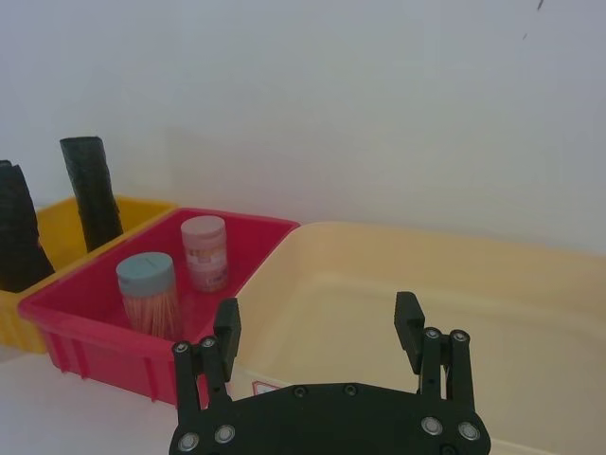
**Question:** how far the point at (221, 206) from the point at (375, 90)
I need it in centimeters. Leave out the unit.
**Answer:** 27.5

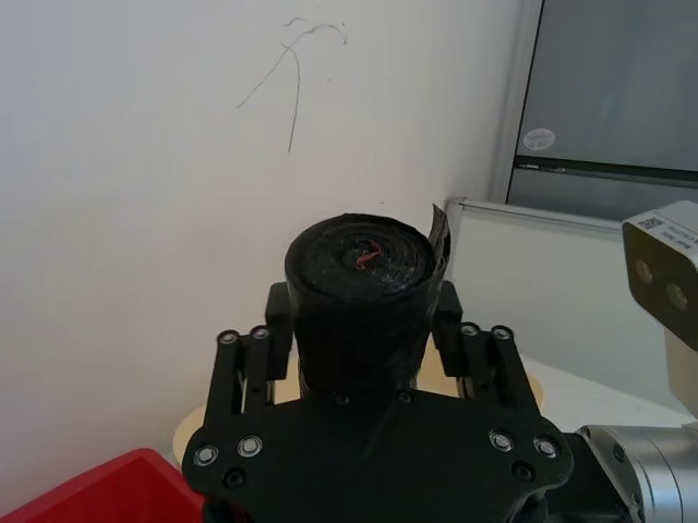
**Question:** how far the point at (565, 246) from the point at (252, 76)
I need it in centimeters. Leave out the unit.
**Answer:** 62.6

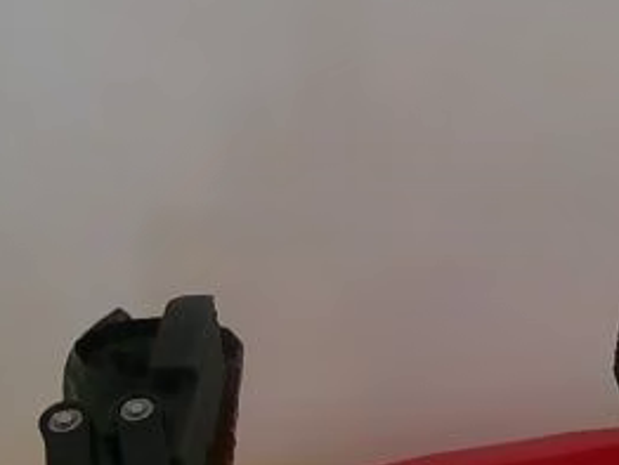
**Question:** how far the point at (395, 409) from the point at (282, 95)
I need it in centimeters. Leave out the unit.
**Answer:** 16.3

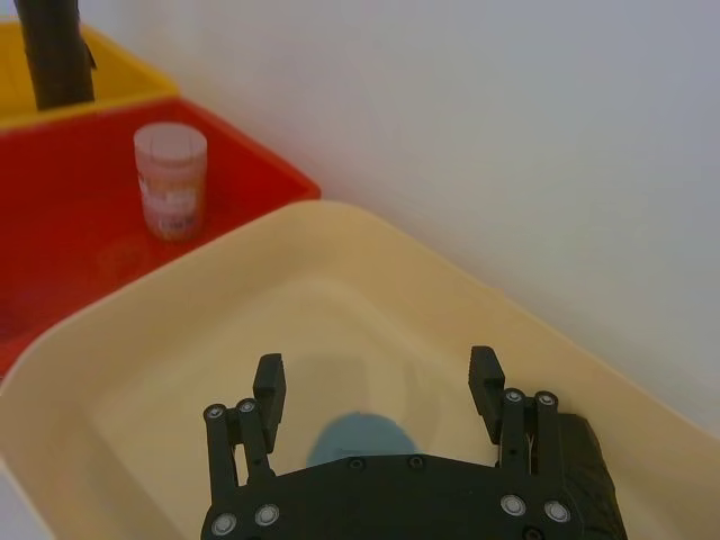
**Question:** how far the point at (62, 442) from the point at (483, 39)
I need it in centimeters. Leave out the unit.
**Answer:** 33.2

